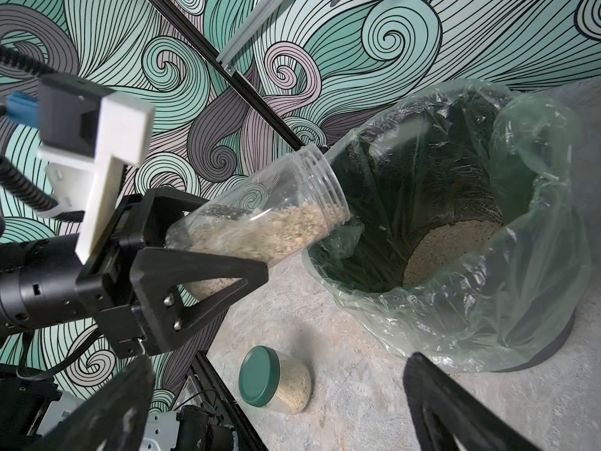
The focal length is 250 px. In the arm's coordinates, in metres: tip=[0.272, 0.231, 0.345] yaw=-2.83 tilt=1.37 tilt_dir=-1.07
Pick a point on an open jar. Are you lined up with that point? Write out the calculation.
Open jar: at (268, 203)
Spot straight below the gripper: below the image
Offset right in the image ≈ -0.006 m
Offset up in the image ≈ 0.099 m
Image right, in the arm's axes = (cos(yaw), sin(yaw)) = (cos(-2.83), sin(-2.83)) = (-0.952, -0.307)
Image up, in the arm's axes = (-sin(yaw), cos(yaw)) = (0.307, -0.952)
Move = offset right × image right + offset up × image up = -0.006 × (-0.952, -0.307) + 0.099 × (0.307, -0.952) = (0.036, -0.092) m
New position = tip + move = (0.272, 0.231) + (0.036, -0.092) = (0.308, 0.139) m
Length of the move = √(0.036² + (-0.092)²) = 0.099 m
Lined up (within 0.02 m)? 0.099 ≥ 0.02, so no
